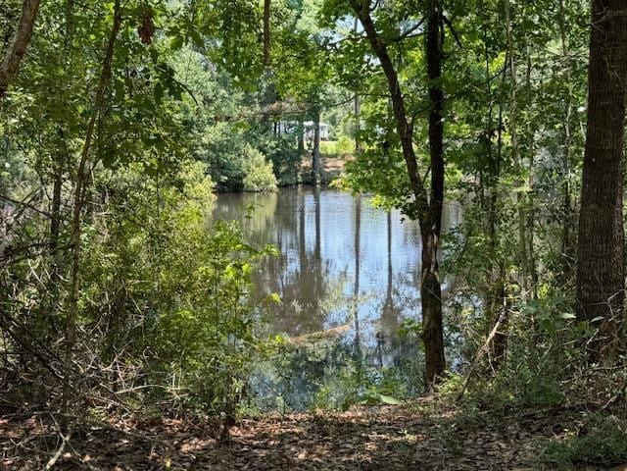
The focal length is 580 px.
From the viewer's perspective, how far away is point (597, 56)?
4.39 metres

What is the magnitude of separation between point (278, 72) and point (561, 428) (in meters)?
6.43

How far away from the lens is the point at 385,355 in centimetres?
1203

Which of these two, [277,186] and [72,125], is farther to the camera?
[277,186]

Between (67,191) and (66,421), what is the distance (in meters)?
3.19

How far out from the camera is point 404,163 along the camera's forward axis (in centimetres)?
869

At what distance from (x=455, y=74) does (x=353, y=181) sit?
6.54ft

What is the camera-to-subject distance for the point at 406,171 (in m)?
8.20

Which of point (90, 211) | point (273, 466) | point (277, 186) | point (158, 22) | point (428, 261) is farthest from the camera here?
point (277, 186)

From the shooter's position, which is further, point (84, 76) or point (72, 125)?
point (84, 76)

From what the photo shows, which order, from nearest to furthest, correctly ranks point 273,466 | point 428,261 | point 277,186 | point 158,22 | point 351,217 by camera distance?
point 273,466 → point 158,22 → point 428,261 → point 351,217 → point 277,186

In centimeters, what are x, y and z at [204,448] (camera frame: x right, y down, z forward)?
(-85, 165, 449)

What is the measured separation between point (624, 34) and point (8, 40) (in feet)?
15.6

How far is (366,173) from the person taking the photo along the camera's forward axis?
816 centimetres

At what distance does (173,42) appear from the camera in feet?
13.9

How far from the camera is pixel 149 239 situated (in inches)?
258

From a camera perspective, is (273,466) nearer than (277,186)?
Yes

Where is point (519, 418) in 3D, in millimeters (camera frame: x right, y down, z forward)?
(1487, 1317, 4176)

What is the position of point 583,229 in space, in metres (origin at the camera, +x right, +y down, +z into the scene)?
(2.13, -0.05, 4.58)

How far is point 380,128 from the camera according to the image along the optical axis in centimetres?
798

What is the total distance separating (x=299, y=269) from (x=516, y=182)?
14.1m

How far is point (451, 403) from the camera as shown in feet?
17.2

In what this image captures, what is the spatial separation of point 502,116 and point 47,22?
521 centimetres
